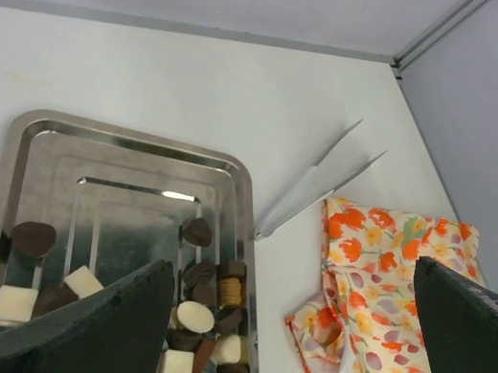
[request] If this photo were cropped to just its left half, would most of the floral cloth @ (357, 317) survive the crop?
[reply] no
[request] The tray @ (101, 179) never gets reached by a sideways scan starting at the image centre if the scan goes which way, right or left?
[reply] right
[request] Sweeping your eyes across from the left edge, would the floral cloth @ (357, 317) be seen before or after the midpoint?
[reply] after
